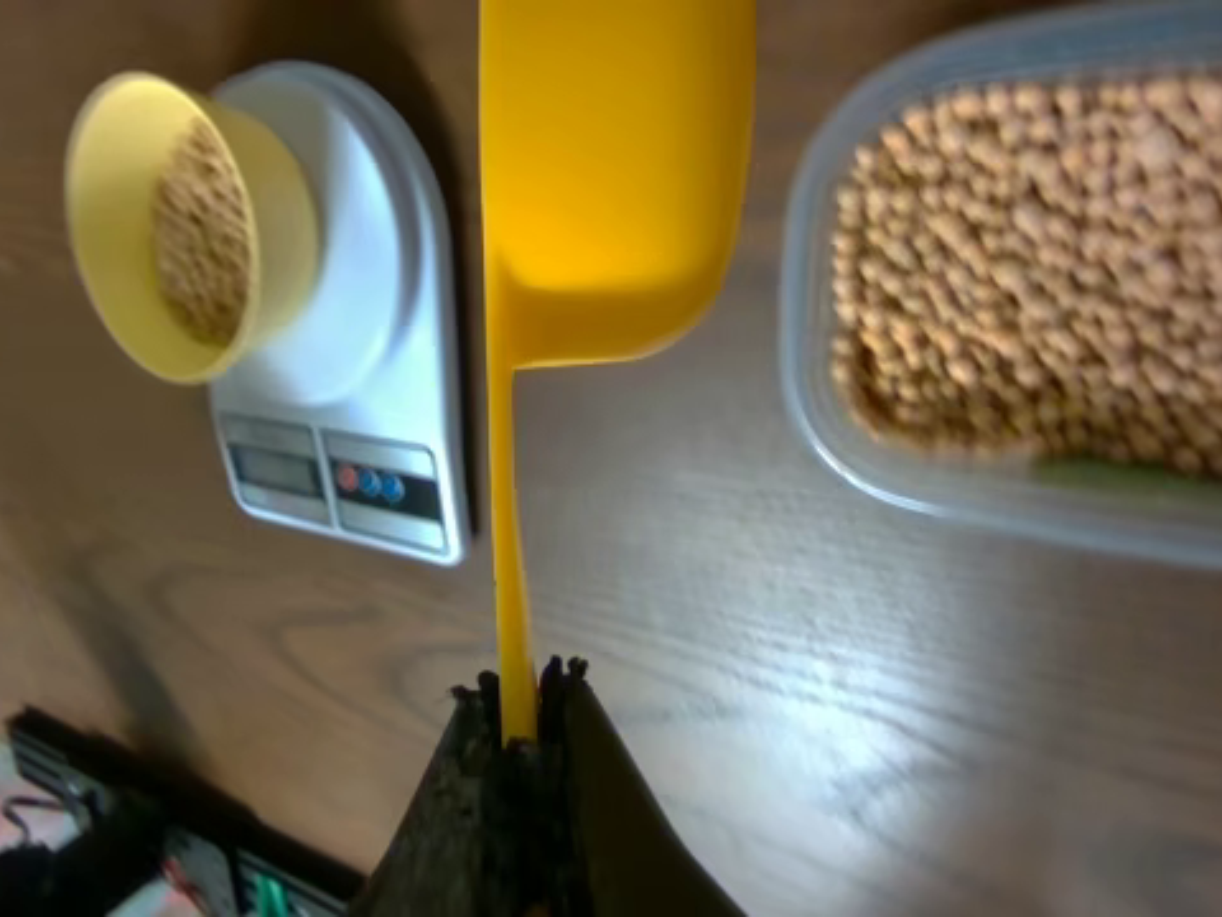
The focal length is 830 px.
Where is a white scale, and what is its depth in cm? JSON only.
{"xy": [339, 403], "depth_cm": 38.6}
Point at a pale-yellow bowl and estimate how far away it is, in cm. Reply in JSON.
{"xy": [141, 113], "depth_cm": 33.3}
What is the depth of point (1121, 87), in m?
0.185
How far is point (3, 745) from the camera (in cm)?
78.3
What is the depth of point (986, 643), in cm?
28.7
